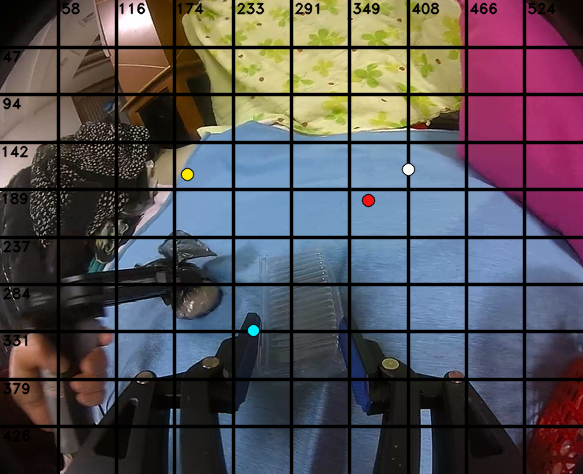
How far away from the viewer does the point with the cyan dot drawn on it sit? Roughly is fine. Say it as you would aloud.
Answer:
ten centimetres
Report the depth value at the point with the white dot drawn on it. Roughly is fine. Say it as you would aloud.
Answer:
thirty-three centimetres
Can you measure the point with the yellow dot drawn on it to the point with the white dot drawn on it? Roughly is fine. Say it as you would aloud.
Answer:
fifty-six centimetres
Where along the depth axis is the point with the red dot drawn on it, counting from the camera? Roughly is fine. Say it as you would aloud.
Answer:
twenty-nine centimetres
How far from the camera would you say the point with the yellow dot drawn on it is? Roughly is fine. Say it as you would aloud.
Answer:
sixty centimetres
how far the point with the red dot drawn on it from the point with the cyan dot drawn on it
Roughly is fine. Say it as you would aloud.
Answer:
twenty-four centimetres
